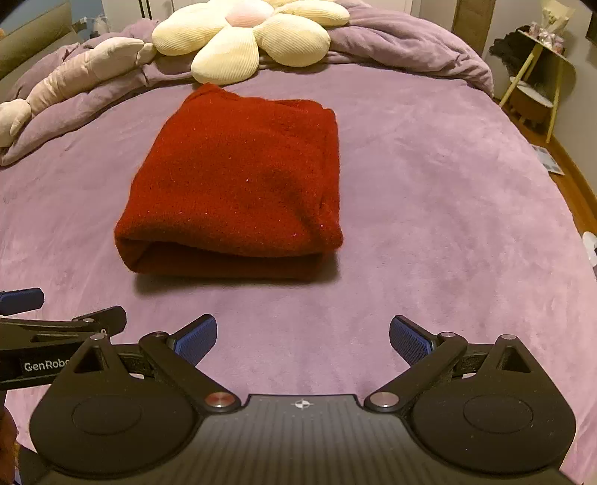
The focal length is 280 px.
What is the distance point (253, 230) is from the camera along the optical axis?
246 millimetres

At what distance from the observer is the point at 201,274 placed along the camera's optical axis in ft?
0.885

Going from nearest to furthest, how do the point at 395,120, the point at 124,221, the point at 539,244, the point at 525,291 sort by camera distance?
the point at 124,221 → the point at 525,291 → the point at 539,244 → the point at 395,120

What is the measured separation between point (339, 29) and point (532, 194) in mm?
598

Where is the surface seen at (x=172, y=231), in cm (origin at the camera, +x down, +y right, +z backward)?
(-2.0, -11.5, -22.9)

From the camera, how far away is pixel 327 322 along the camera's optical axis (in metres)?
0.255

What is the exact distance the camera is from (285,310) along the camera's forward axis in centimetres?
26.2

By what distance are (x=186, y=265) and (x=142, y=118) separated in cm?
46.7

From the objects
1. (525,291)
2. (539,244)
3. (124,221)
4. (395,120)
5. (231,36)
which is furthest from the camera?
(231,36)

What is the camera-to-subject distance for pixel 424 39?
0.509m

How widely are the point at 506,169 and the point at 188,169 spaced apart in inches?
18.90

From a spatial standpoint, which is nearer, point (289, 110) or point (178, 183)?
point (178, 183)

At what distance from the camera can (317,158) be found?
0.937 feet

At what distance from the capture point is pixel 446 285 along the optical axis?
26.8cm

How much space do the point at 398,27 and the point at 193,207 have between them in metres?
0.716

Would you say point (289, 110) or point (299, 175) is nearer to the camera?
point (299, 175)

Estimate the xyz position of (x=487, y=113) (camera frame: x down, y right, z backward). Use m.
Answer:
(-0.326, 0.430, -0.482)

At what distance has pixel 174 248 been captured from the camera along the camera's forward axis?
251 mm

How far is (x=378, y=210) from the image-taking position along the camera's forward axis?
327mm

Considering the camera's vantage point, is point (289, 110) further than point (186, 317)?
Yes

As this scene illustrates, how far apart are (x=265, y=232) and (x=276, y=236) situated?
0.033ft

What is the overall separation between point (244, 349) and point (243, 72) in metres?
0.597

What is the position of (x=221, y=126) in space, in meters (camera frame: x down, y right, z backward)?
(-0.145, -0.092, -0.287)
